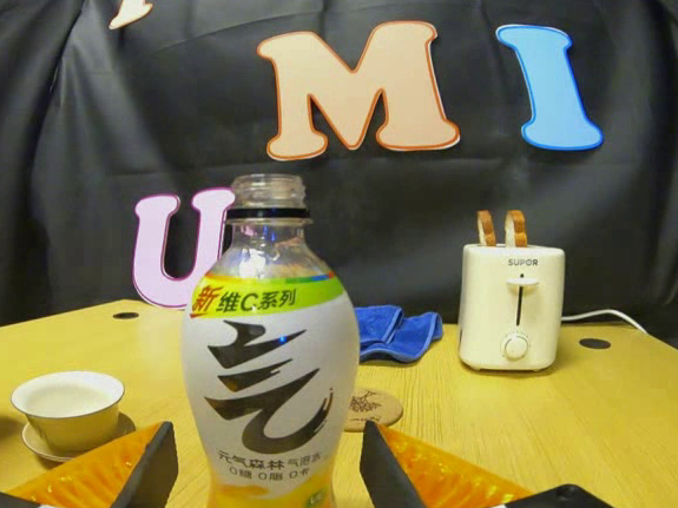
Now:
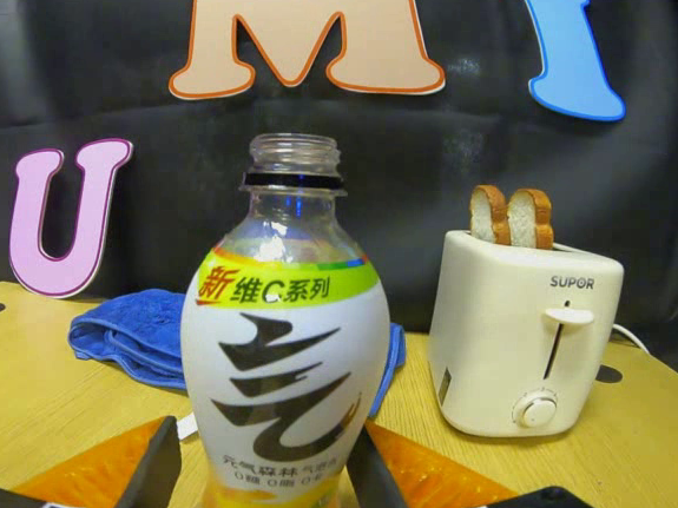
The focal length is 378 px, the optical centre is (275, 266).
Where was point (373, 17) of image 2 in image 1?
[405, 89]
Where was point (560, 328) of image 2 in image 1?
[520, 290]
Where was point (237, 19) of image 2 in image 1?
[310, 97]
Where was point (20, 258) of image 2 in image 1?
[143, 280]
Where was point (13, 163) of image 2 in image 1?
[133, 204]
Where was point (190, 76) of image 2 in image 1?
[281, 142]
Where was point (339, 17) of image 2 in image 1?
[381, 92]
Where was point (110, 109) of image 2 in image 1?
[216, 164]
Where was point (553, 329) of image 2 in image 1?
[516, 292]
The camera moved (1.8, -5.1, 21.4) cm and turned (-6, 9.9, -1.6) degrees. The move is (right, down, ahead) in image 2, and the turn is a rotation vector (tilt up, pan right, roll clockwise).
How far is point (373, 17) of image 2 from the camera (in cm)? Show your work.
In image 1: (405, 89)
Lens distortion: too large to triangulate
Depth ≈ 39.9 cm
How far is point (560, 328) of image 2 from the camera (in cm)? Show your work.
In image 1: (520, 290)
Lens distortion: too large to triangulate
Depth ≈ 20.6 cm
